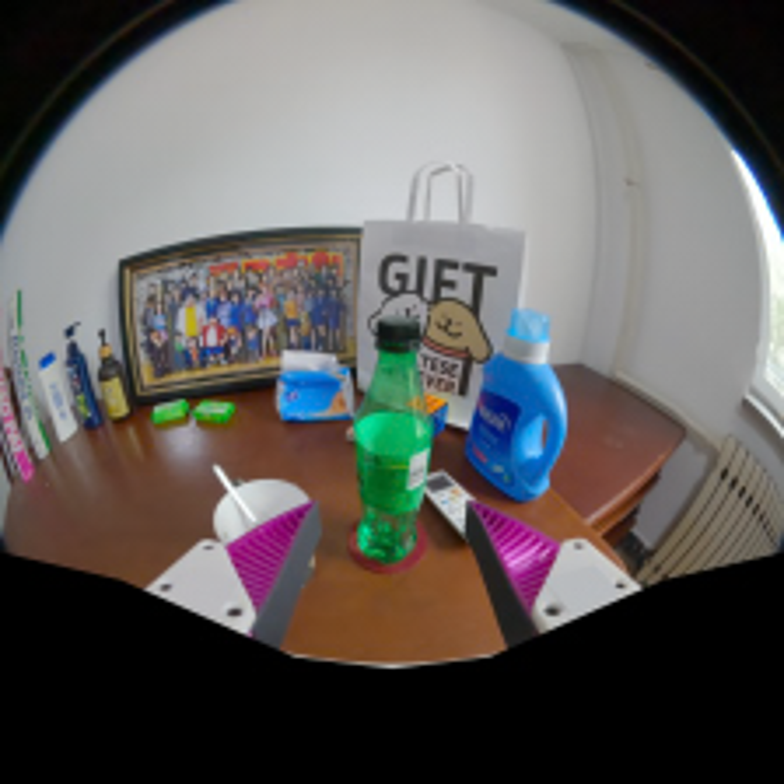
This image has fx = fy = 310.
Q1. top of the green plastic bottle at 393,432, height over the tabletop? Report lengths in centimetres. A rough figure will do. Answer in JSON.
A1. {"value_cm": 25}

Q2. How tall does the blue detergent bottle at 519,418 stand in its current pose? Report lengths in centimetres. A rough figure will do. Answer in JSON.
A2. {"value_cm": 23}

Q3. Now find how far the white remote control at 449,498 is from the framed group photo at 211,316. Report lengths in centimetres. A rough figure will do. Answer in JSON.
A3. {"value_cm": 59}

